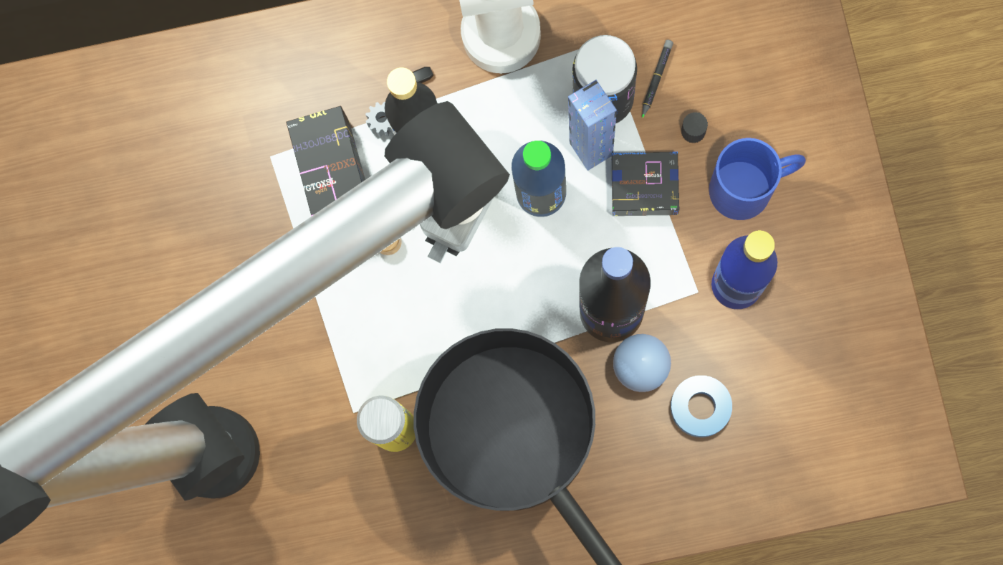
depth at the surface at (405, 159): 1.36 m
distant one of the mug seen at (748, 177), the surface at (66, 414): The mug seen at (748, 177)
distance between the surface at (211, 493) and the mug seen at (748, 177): 0.73 m
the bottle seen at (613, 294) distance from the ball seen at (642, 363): 0.17 m
